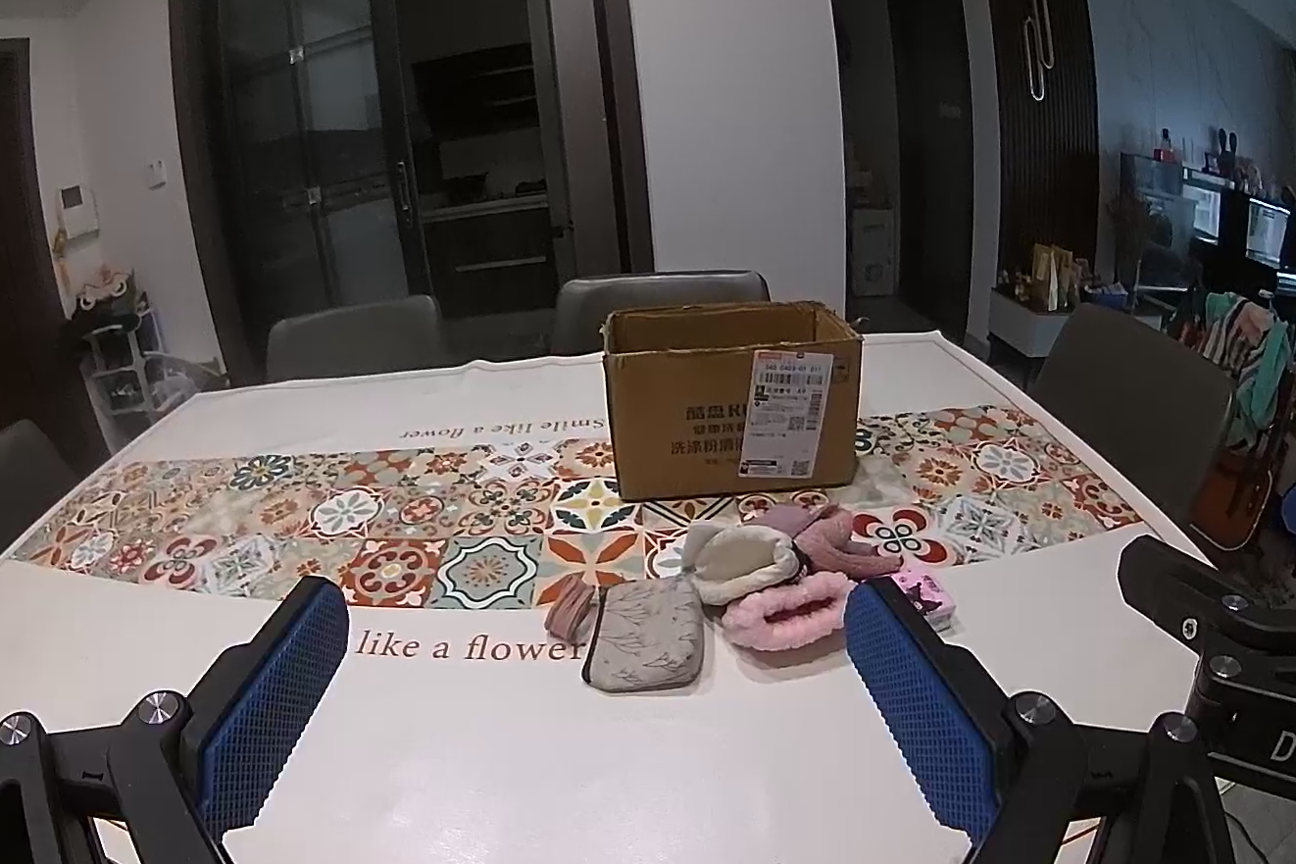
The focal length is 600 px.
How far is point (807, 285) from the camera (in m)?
1.715
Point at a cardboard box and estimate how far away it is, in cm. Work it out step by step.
Pixel: (681, 369)
Edge pixels: (609, 406), (858, 393)
Apparent size = √((858 - 609)² + (406 - 393)²) = 249 px
Actual size ≈ 22.8 cm
Distance from the camera = focal length × actual size / apparent size = 600 × 22.8 / 249 = 54.9 cm
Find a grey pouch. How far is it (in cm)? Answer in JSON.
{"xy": [649, 631], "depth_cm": 40.1}
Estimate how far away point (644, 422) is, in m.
0.538
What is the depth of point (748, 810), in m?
0.277
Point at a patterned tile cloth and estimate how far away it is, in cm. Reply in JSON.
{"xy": [474, 529], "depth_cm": 56.4}
